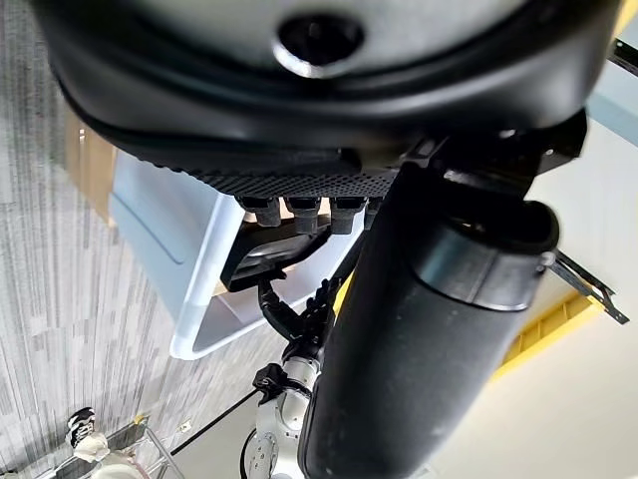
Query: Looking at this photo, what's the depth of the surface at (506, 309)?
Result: 6.7 centimetres
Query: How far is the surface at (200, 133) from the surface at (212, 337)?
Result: 49.5 centimetres
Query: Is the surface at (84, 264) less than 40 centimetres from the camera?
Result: Nope
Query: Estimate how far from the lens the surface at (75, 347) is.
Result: 92.9 centimetres
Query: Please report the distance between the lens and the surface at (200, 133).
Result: 6.2 centimetres
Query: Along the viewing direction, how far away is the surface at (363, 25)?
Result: 4.4 centimetres
